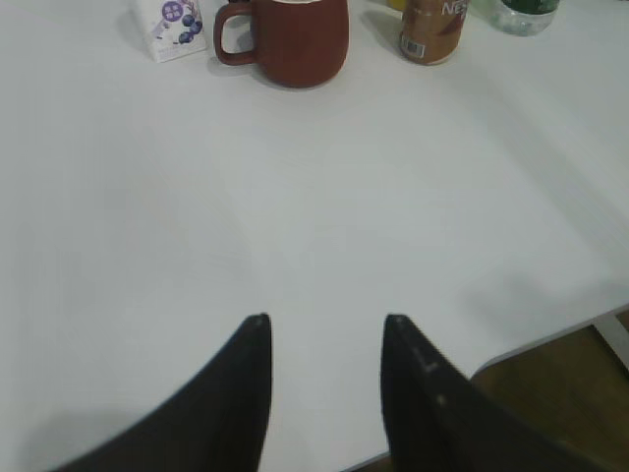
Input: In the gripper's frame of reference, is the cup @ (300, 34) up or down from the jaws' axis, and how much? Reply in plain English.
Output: Move 7.4 centimetres up.
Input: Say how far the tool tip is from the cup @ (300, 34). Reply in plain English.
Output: The cup @ (300, 34) is 32.5 centimetres away.
